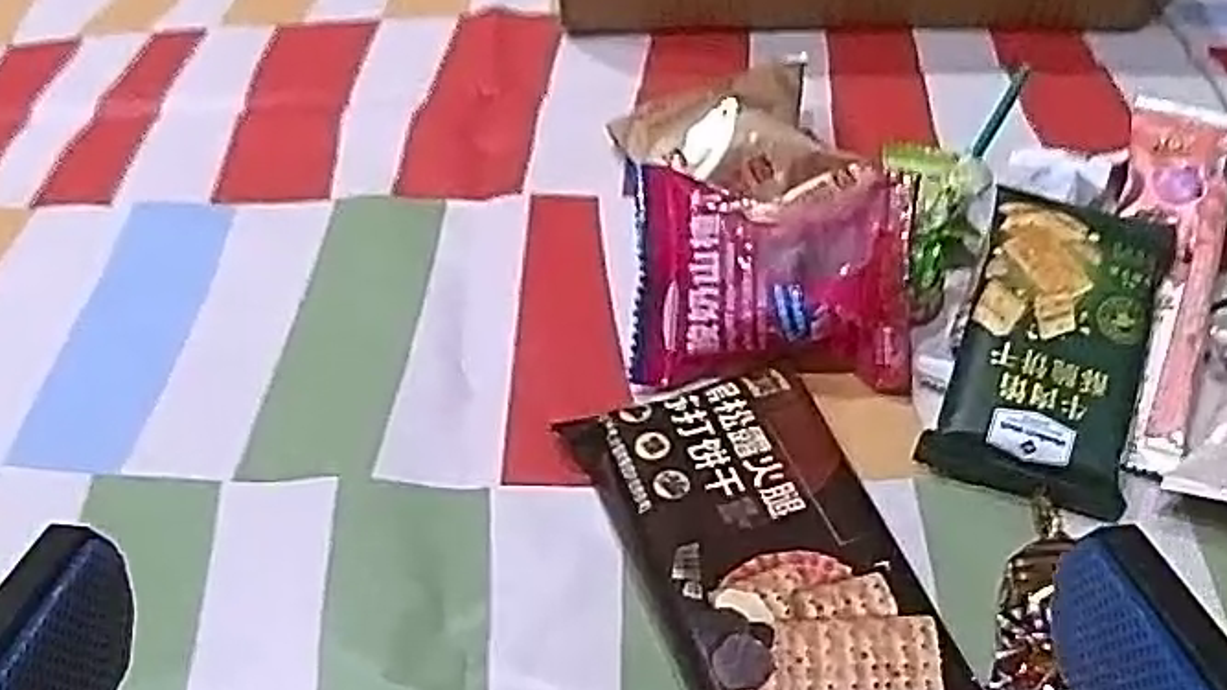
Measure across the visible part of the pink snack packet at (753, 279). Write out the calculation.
True size: about 6.8 cm
Edge pixels: (640, 280), (906, 278)
Size in the image = sqrt((906 - 640)^2 + (280 - 278)^2) = 266 px
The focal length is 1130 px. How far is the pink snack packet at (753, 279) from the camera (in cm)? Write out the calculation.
Distance = focal length * true size / size in the image = 1130 * 6.8 / 266 = 28.9 cm
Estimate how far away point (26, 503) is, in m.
0.262
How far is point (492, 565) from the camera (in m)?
0.247
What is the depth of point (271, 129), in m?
0.386
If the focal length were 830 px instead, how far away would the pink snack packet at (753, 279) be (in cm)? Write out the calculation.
Distance = focal length * true size / size in the image = 830 * 6.8 / 266 = 21.2 cm
